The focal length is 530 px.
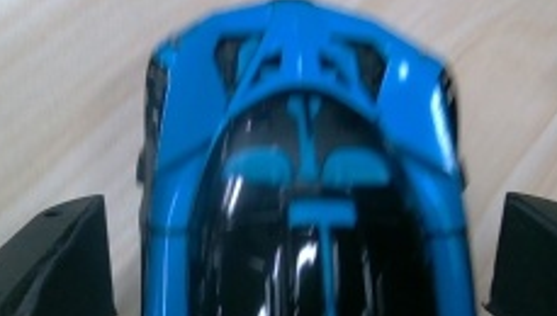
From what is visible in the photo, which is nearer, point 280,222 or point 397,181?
point 280,222

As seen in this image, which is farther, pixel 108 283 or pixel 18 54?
pixel 18 54

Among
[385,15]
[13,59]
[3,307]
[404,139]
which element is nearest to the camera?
[3,307]

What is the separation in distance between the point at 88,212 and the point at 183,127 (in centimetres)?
2.4

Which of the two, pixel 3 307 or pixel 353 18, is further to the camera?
pixel 353 18

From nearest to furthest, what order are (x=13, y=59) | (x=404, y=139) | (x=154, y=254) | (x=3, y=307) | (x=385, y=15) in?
1. (x=3, y=307)
2. (x=154, y=254)
3. (x=404, y=139)
4. (x=13, y=59)
5. (x=385, y=15)

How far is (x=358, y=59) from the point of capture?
0.117 m

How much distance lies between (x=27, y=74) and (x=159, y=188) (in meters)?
0.064

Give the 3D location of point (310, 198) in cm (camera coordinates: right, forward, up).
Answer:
(0.5, 8.4, -0.6)

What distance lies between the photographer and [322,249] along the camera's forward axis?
0.247 ft

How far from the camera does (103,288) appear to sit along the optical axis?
8.7cm

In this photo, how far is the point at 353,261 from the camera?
7.6cm

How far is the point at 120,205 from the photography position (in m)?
0.123

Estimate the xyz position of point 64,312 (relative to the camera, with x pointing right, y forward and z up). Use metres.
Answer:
(-0.030, 0.071, -0.022)

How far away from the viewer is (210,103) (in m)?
0.102

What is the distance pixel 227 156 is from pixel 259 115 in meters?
0.012

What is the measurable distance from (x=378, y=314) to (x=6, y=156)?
9.8cm

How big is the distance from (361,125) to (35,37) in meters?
0.091

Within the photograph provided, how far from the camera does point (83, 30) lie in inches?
5.57

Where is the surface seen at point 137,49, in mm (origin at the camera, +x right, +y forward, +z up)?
(-38, 141, 29)

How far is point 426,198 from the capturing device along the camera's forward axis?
10.5cm

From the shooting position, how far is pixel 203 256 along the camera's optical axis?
3.04 inches

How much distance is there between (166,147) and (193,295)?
0.103ft
